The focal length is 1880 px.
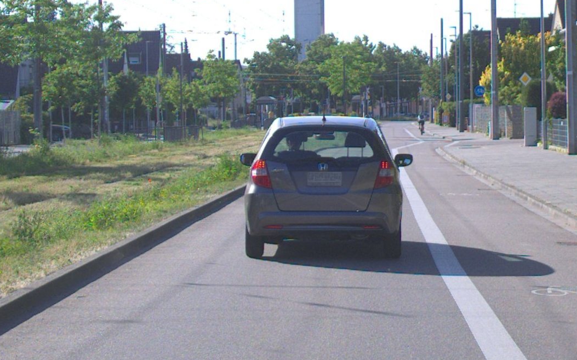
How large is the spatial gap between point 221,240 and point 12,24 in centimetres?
3072

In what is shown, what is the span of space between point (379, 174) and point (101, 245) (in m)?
2.94

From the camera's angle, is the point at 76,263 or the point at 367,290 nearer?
the point at 367,290

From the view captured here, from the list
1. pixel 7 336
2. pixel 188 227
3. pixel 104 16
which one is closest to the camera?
pixel 7 336

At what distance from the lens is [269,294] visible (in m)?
15.5

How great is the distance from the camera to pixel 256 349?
1198 cm

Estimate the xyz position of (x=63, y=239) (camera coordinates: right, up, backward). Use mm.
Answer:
(-2398, -631, -20181)

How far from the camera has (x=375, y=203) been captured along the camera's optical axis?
1889cm

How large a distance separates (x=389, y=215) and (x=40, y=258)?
11.8 ft

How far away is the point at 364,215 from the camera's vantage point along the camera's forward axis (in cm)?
1886

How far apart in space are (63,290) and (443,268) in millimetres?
4404

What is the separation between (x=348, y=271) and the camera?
58.3 feet

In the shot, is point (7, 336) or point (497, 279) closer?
point (7, 336)

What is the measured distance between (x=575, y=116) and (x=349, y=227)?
5446cm

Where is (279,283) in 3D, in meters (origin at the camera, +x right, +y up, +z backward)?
(-0.08, -0.91, -16.53)

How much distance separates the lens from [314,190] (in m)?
18.9

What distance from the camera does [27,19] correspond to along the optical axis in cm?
6164

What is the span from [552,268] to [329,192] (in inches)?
92.7

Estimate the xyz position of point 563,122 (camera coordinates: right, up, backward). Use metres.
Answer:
(10.83, 2.26, -73.79)

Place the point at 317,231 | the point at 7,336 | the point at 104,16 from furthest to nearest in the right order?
the point at 104,16
the point at 317,231
the point at 7,336

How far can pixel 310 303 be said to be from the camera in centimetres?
1495

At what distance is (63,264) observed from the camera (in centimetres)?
1661
